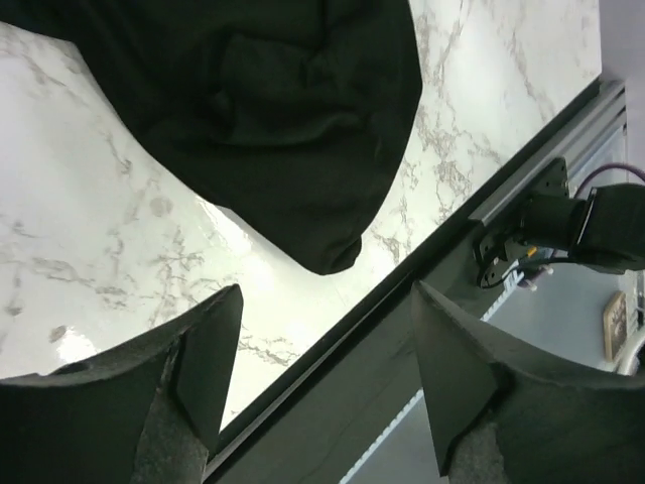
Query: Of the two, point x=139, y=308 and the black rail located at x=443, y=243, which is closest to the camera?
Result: Point x=139, y=308
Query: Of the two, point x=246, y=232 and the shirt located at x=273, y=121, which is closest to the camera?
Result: The shirt located at x=273, y=121
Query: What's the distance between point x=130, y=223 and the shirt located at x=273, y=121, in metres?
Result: 0.107 metres
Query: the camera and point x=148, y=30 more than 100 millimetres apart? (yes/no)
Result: Yes
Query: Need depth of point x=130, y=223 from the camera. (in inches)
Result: 9.3 inches
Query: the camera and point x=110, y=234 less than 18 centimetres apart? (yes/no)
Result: No
